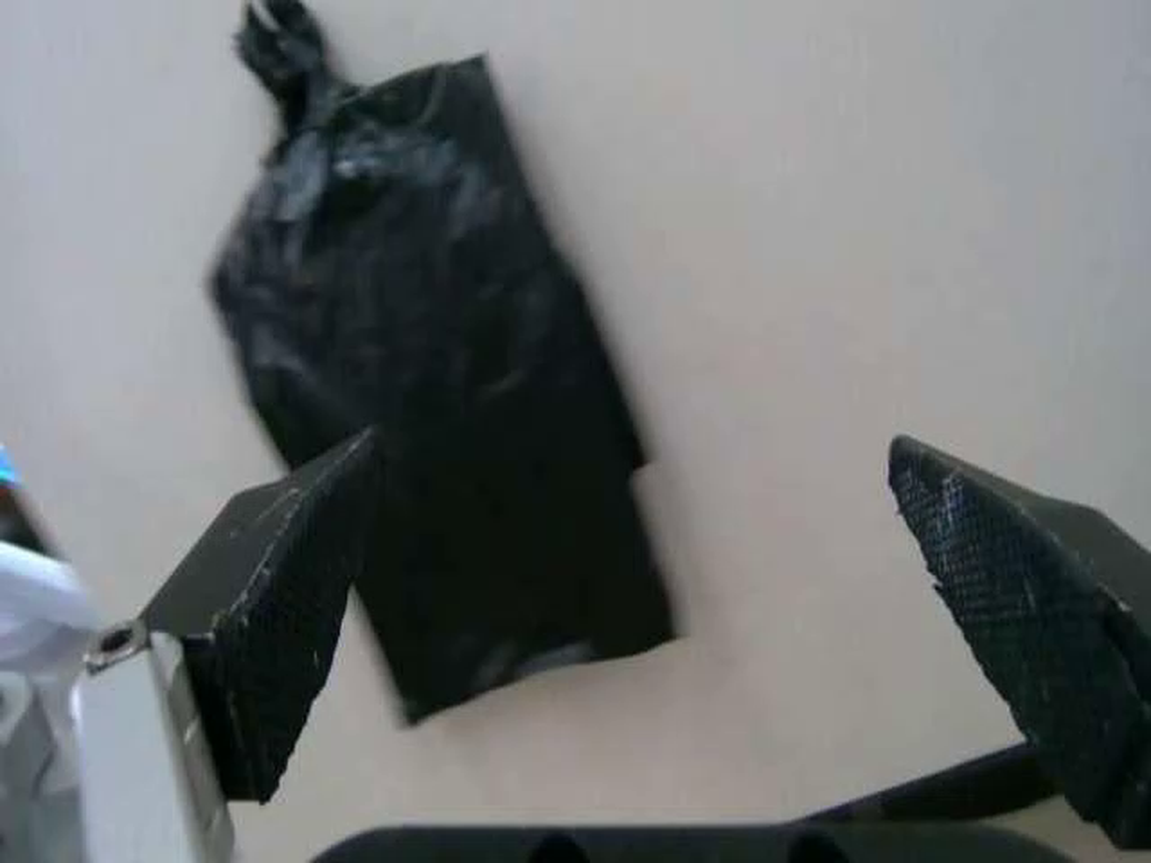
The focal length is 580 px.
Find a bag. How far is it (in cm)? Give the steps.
Pixel: (432, 414)
Edges: (254, 406), (576, 275)
Size in the image = sqrt((576 - 254)^2 + (406 - 275)^2) = 348 px
Actual size ≈ 32.2 cm
Distance = focal length * actual size / size in the image = 580 * 32.2 / 348 = 53.7 cm
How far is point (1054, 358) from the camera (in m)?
0.46
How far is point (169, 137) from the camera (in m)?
0.54
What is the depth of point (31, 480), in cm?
66.2
